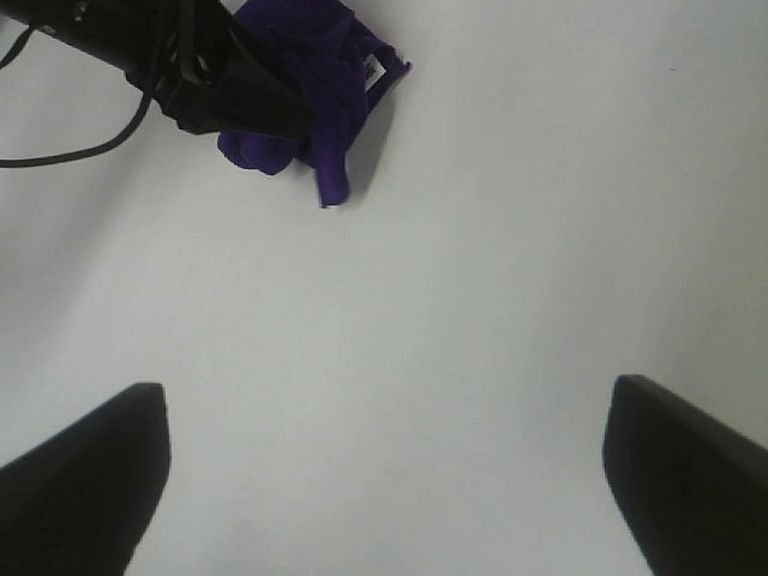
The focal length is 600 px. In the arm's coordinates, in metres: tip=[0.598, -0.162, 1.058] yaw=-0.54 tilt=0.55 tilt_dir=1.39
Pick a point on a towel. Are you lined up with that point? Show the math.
Towel: at (306, 83)
Going straight down, the gripper lands at: (464, 375)
Offset right in the picture: about -0.104 m
Offset up in the picture: about 0.202 m
Picture right, in the arm's axes = (cos(yaw), sin(yaw)) = (cos(-0.54), sin(-0.54)) = (0.858, -0.514)
Picture up, in the arm's axes = (-sin(yaw), cos(yaw)) = (0.514, 0.858)
Move = offset right * picture right + offset up * picture up = -0.104 * (0.858, -0.514) + 0.202 * (0.514, 0.858) = (0.015, 0.227) m
New position = tip + move = (0.598, -0.162) + (0.015, 0.227) = (0.613, 0.065) m
Length of the move = sqrt(0.015^2 + 0.227^2) = 0.227 m
Lined up (within 0.02 m)? 0.227 >= 0.02, so no
